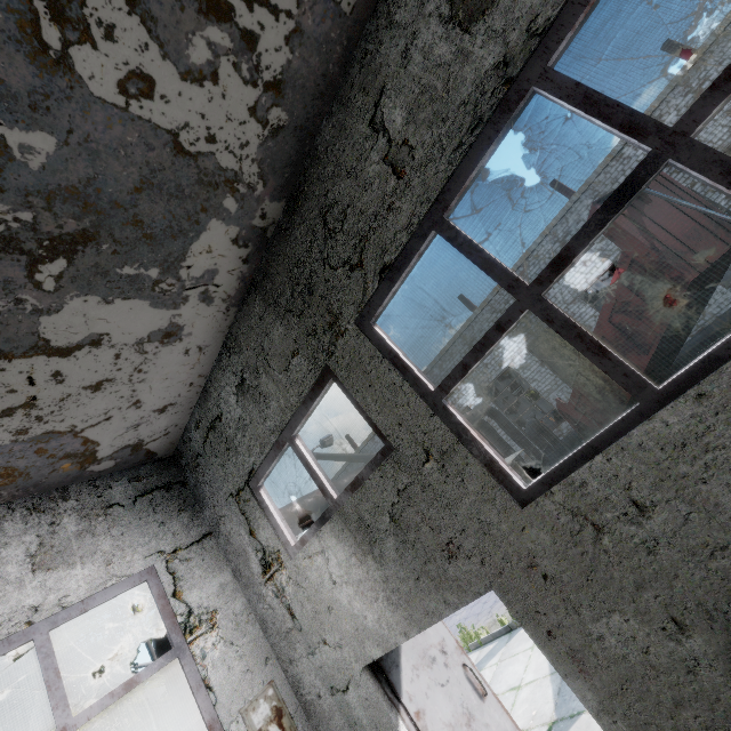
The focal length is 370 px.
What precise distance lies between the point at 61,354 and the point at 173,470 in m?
3.55

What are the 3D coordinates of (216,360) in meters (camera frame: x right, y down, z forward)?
(-2.43, -0.08, 5.95)

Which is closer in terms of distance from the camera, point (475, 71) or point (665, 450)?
point (665, 450)

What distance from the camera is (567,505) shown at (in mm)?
2988

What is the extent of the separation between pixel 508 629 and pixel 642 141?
9.98 m

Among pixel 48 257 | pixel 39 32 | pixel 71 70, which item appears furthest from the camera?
pixel 48 257

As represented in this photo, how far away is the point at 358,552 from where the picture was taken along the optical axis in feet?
14.6

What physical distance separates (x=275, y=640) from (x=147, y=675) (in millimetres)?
1719

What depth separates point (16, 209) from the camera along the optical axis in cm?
303

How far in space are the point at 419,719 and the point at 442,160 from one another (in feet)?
20.7

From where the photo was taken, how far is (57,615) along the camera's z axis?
4840 millimetres

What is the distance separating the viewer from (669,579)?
262cm

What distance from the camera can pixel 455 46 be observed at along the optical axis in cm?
318

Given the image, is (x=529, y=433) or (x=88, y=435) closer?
(x=88, y=435)

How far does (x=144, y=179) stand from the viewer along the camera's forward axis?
3.46m

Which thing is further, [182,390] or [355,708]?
[182,390]

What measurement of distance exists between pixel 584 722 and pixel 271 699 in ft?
14.1

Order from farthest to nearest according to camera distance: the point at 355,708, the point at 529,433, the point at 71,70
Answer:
the point at 529,433 → the point at 355,708 → the point at 71,70

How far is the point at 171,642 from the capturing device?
5.28m

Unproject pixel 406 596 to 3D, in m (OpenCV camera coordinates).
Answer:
(0.45, 2.58, 4.07)

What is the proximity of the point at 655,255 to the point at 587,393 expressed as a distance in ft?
15.1

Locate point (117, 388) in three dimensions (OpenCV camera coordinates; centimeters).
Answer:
(-348, 33, 511)

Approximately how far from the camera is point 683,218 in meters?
8.76
